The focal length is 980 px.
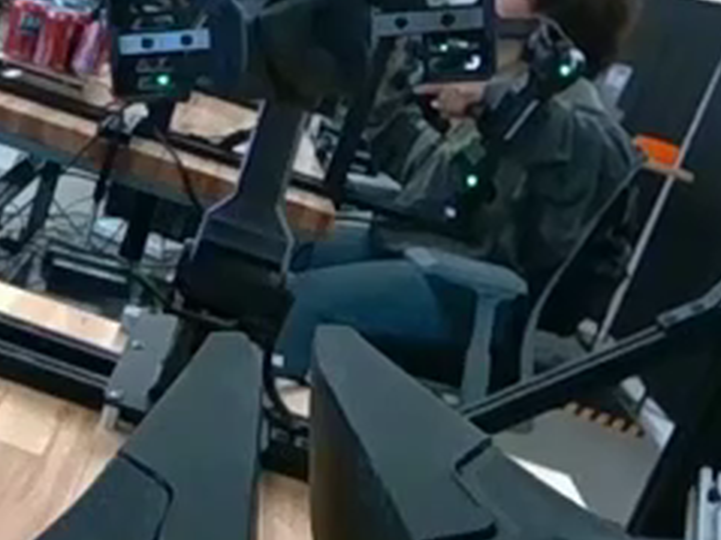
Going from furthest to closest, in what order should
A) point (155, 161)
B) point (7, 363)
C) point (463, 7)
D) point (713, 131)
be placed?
point (713, 131)
point (155, 161)
point (7, 363)
point (463, 7)

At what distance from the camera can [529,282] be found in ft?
6.83

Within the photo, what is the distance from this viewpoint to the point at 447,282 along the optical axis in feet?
6.74

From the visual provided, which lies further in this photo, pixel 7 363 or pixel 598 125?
pixel 598 125

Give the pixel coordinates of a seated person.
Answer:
[577,152]

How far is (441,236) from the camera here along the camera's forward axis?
2.09 m

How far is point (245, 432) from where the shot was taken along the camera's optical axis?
0.08 meters

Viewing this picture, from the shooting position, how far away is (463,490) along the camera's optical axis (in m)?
0.07

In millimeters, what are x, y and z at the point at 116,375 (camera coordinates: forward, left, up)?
(753, 192, -83)

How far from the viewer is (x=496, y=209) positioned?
2.05m

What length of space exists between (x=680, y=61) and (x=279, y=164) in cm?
379.0

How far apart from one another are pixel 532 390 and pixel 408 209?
1.35m

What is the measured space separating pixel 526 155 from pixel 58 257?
1421mm

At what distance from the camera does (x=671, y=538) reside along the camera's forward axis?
2.595ft

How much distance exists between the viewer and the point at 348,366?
0.10m

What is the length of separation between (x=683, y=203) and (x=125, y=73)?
3817 mm

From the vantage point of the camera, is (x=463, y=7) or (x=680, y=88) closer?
(x=463, y=7)

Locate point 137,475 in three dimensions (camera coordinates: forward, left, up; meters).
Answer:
(0.070, 0.016, -0.015)
